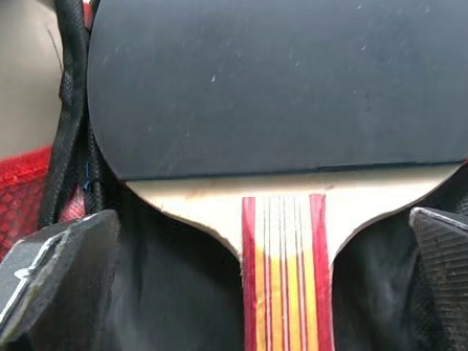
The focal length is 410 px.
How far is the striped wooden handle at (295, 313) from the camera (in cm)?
11.4
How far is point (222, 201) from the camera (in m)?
0.136
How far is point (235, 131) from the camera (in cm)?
14.5
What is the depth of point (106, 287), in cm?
9.0
